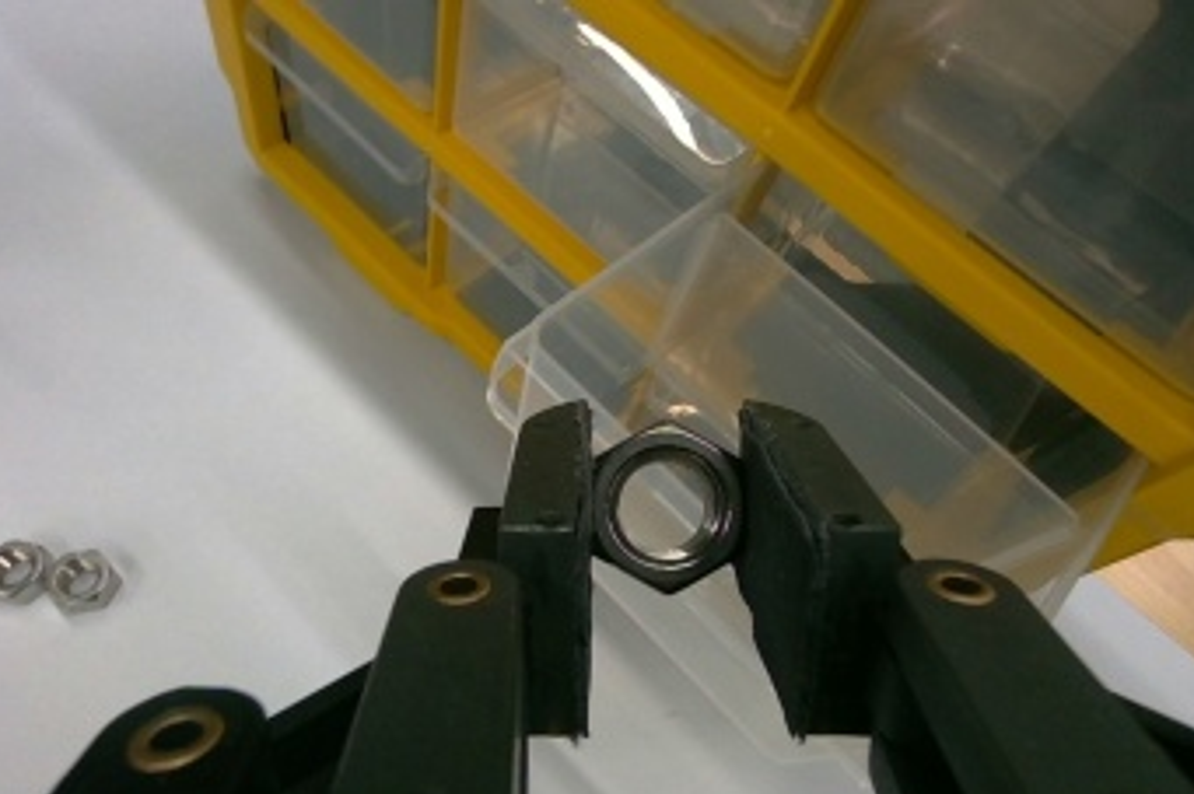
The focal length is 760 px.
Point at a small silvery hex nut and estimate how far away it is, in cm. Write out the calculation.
Position in the image: (15, 564)
Edges: (6, 598), (20, 544)
Size in the image = sqrt((20 - 6)^2 + (598 - 544)^2) = 56 px
Real size: about 2.1 cm
Distance = focal length * real size / size in the image = 760 * 2.1 / 56 = 28.5 cm
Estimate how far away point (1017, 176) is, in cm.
16.4
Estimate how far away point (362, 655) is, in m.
0.306
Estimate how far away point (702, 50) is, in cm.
19.3
